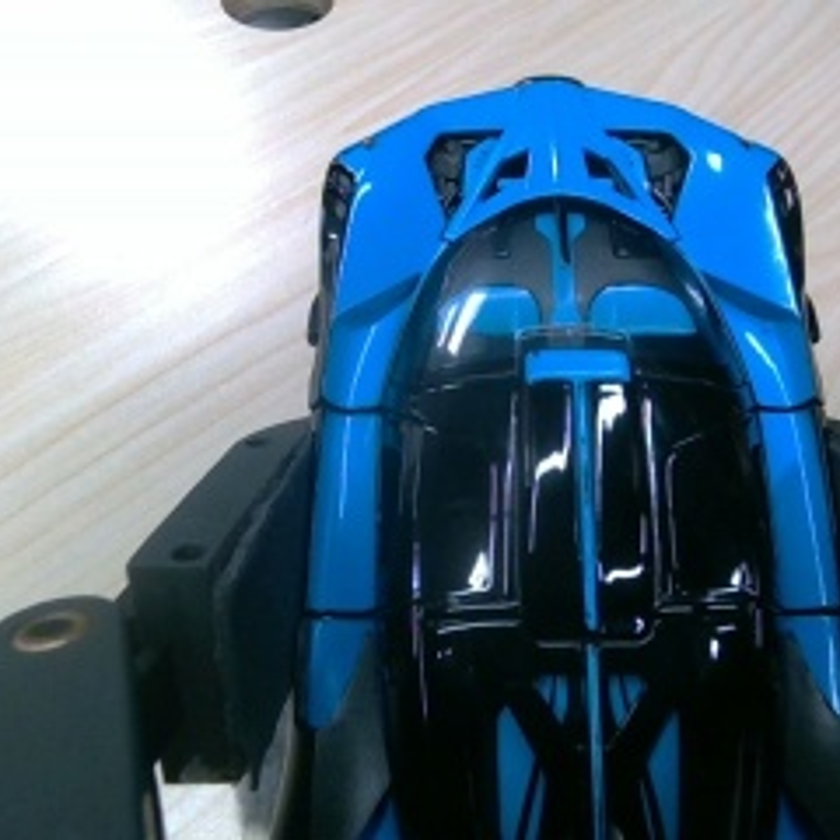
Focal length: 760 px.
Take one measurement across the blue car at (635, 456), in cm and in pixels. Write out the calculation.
Actual size ≈ 5.4 cm
Edge pixels: (320, 456), (820, 456)
Size in pixels = 820 - 320 = 500 px
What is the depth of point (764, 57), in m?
0.352
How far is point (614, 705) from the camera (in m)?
0.071
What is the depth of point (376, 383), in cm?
8.5
